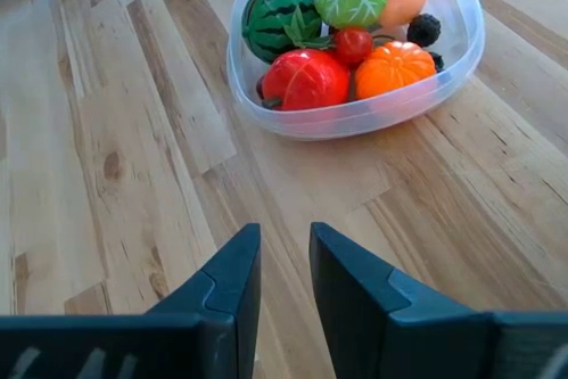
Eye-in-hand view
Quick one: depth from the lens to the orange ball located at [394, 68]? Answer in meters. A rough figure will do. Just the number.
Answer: 0.25
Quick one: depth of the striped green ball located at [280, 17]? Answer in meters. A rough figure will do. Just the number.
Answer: 0.28
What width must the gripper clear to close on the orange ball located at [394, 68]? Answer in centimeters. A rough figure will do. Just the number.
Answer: 3
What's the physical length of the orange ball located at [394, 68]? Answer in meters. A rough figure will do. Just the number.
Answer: 0.05
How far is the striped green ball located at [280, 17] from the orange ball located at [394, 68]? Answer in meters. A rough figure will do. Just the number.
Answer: 0.09
